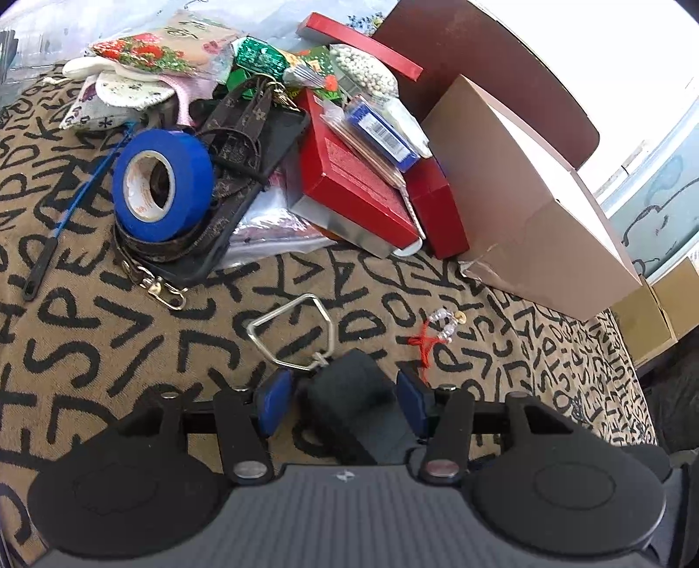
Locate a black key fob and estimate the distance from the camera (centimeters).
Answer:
[358,402], 14.0 centimeters

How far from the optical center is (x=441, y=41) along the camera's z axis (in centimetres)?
32.7

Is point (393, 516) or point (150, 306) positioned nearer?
point (393, 516)

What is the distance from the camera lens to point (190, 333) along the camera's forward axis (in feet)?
0.494

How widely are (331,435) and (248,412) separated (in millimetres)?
62

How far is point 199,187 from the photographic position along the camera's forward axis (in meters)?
0.136

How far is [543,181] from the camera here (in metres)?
0.214

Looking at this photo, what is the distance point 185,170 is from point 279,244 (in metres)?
0.082

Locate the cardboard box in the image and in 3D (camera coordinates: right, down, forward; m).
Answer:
(524, 210), at (0.148, -0.070, 0.231)

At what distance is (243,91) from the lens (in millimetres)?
186

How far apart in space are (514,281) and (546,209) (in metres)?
0.105

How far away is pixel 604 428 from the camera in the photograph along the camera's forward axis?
0.273m

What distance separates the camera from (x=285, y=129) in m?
0.190

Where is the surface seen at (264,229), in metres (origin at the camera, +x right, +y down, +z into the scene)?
(-0.049, -0.041, 0.191)

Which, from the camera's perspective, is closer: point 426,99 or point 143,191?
point 143,191

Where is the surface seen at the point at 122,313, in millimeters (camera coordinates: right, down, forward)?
(-112, 9, 137)

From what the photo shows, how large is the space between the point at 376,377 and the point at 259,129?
0.160m

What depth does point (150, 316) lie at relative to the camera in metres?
0.144

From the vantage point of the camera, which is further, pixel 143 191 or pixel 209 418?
pixel 143 191

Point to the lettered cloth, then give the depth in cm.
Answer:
[131,350], 13.1 cm
